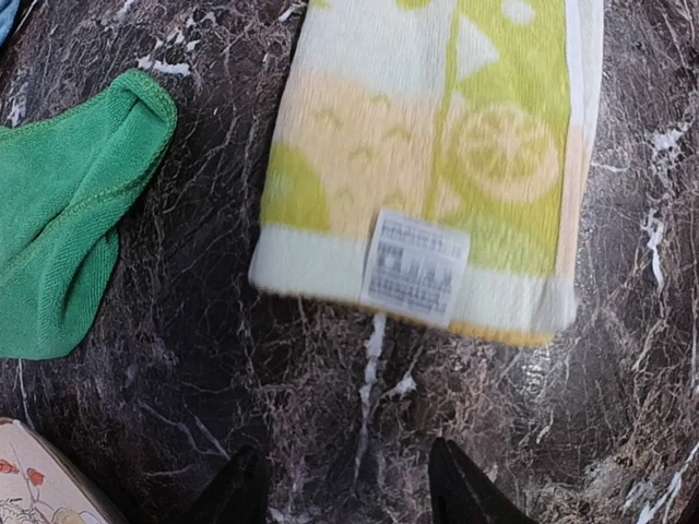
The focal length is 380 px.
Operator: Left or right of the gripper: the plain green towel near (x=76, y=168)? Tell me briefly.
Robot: Left, judging by the image.
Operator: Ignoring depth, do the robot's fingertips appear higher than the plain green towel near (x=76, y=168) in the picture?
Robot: No.
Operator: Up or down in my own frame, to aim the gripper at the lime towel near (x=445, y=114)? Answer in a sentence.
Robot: You'd move up.
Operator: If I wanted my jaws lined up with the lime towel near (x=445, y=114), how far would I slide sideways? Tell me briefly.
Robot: 3.3 centimeters right or so.
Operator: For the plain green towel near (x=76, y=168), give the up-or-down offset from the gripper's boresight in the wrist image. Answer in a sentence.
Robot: That's 6.9 centimeters up, gripper frame.
